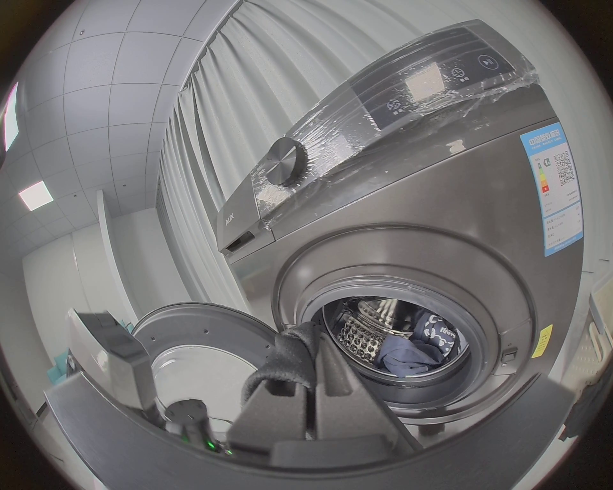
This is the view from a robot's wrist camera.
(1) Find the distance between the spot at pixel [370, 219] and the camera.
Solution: 162 mm
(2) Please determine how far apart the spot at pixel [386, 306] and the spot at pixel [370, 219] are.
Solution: 487 mm
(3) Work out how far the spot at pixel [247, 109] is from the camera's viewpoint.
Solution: 856 mm
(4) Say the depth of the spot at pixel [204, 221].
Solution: 1292 mm
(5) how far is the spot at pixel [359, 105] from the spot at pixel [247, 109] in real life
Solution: 1130 mm
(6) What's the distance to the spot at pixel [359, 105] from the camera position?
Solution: 126 mm
